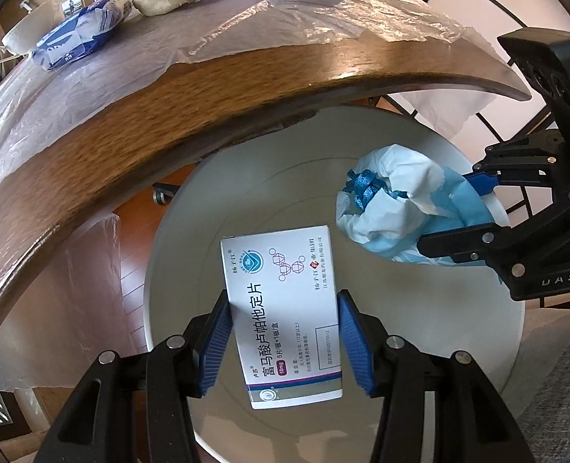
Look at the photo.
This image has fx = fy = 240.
Operator: How far is the surface at [431, 176] from where the picture was taken in inches? Leave out the unit.
Robot: 3.4
Operator: In this picture, how far from the camera is the surface at [223, 187] in inches? Leave out the unit.
Robot: 5.4
Operator: If I'm looking through this camera, how far away is the surface at [427, 201] in inches? Leave out the unit.
Robot: 3.6
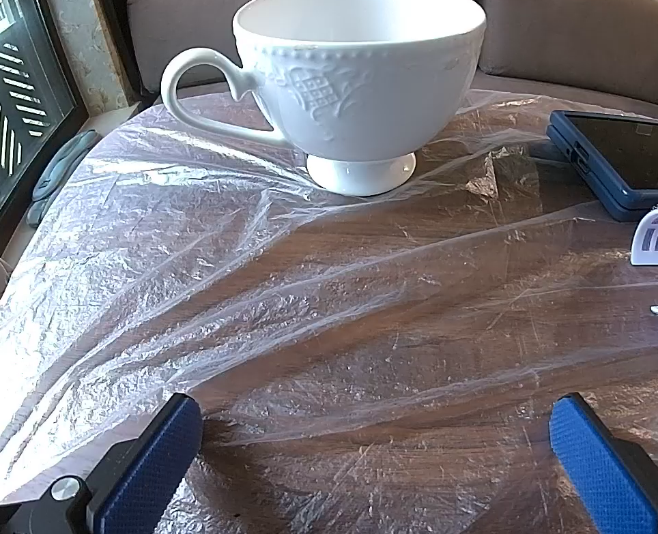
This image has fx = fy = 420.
Operator: How far is the surface at [157, 79] from where the picture was taken in inches? Leave out the unit.
Robot: 42.1
Operator: In this picture, how far from the camera is the surface at [375, 475] in inches? Leave out the unit.
Robot: 3.8
Operator: If I'm looking through this camera, how far away is the surface at [457, 309] in inches? Leave out the unit.
Robot: 4.9
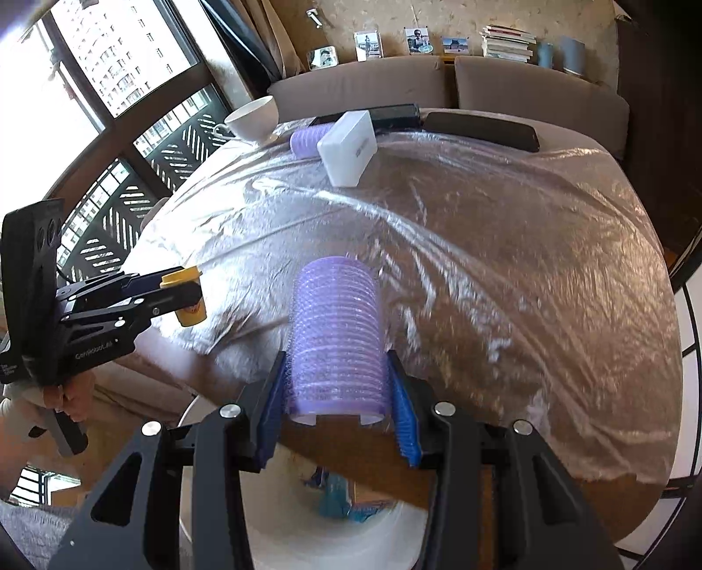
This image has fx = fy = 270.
Operator: How far is the surface at [425, 142] from where the picture was taken in inches? Leave out the unit.
Robot: 10.0
Operator: In this picture, how far from the camera is the surface at [484, 392] in inches? Leave out the unit.
Robot: 4.9
Operator: If I'm looking through this camera, how far away is the surface at [505, 226] in inches? Leave out the unit.
Robot: 6.8
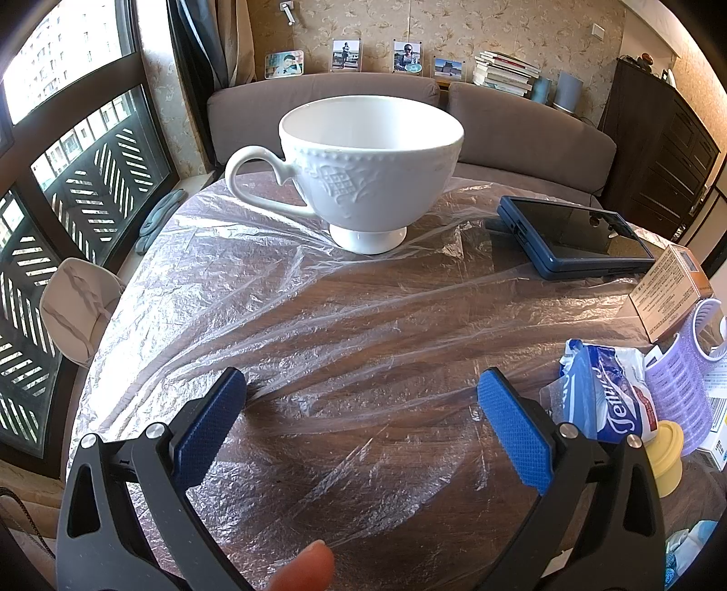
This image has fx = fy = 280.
Operator: How far is the surface at [570, 188] from where the picture was taken in inches? Leave out the unit.
Robot: 38.4
Operator: In this picture, how far from the camera is the surface at [302, 522] in inches? Leave out the unit.
Robot: 2.9
Operator: If I'm looking through this camera, how far away is the surface at [342, 467] in inches? Leave out the unit.
Robot: 3.5
